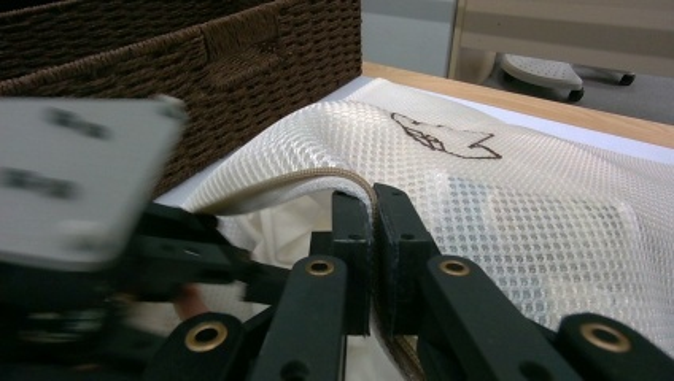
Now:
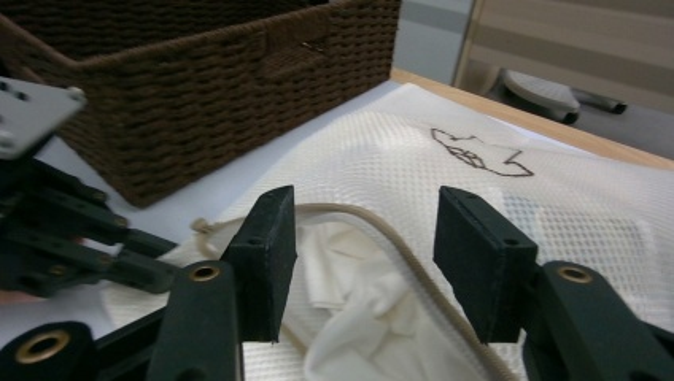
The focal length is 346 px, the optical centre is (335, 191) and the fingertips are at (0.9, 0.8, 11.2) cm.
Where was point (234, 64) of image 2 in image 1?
[172, 75]
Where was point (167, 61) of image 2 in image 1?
[90, 78]
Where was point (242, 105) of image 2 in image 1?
[190, 117]
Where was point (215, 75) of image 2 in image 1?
[151, 89]
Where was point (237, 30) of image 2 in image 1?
[169, 39]
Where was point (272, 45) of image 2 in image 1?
[214, 51]
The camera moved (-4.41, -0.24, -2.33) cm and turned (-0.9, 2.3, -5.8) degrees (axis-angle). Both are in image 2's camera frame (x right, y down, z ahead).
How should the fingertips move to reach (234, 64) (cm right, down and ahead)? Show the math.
Same point in image 1: (172, 75)
Lens distortion: small
Without the rotation = (172, 75) rotated by (0.9, -2.3, 5.8) degrees = (167, 50)
Shift in x = 167 - 234 = -67 px
Pixels from centre = 167 - 335 = -168 px
Depth = (focal length · move right - pixels from centre · move ahead) / shift = (346 · (-4.41) - (-168) · (-2.33)) / (-67) = (-1525.86 - 391.44) / (-67) = -1917.3 / (-67) = 28.6 cm
Right of the camera = (x - centre x) · depth / focal length = (234 - 335) · 28.6 / 346 = -8.3 cm
Down from the camera = (y - centre y) · depth / focal length = (64 - 191) · 28.6 / 346 = -10.5 cm
From the fingertips = (right, down, depth) - fingertips = (-8.3, -10.5, 28.6) - (0.9, 0.8, 11.2) = (-9.2, -11.3, 17.4) cm
Would closing now pinch that exact spot? no
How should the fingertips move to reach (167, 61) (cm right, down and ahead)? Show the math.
Same point in image 1: (90, 78)
Lens distortion: small
Without the rotation = (90, 78) rotated by (0.9, -2.3, 5.8) degrees = (81, 43)
Shift in x = 81 - 167 = -86 px
Pixels from centre = 81 - 335 = -254 px
Depth = (focal length · move right - pixels from centre · move ahead) / shift = (346 · (-4.41) - (-254) · (-2.33)) / (-86) = (-1525.86 - 591.82) / (-86) = -2117.68 / (-86) = 24.6 cm
Right of the camera ≈ -12.1 cm
Down from the camera ≈ -9.4 cm
From the fingertips = (right, down, depth) - fingertips = (-12.1, -9.4, 24.6) - (0.9, 0.8, 11.2) = (-13.0, -10.2, 13.4) cm
Would closing now pinch that exact spot? no
